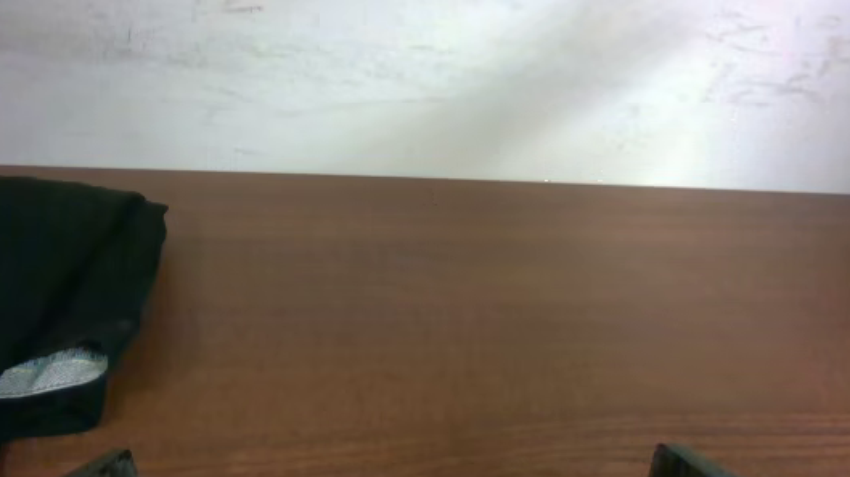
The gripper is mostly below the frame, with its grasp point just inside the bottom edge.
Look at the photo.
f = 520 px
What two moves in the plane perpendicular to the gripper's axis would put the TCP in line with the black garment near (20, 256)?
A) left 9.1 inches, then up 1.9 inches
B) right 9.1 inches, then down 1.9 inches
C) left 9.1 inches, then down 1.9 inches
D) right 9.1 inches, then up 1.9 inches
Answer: C
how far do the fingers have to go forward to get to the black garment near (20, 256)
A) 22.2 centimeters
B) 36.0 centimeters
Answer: A
